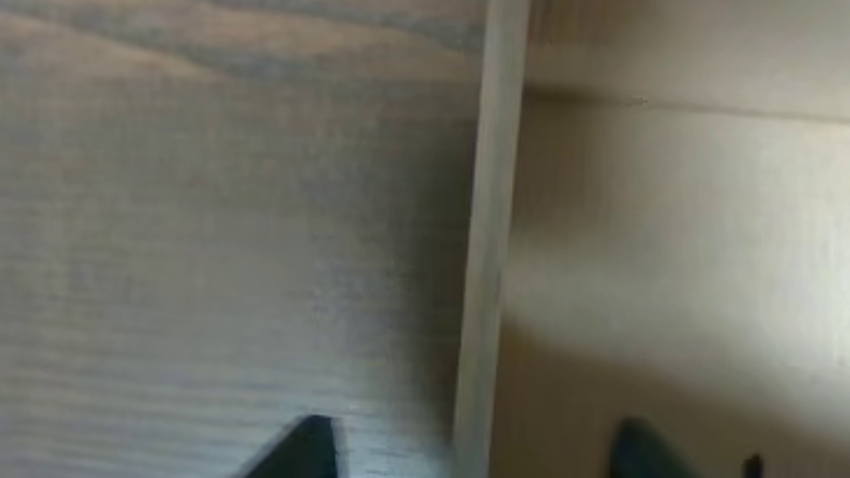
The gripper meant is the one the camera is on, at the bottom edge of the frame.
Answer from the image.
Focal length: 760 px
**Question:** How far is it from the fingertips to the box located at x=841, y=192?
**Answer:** 146 mm

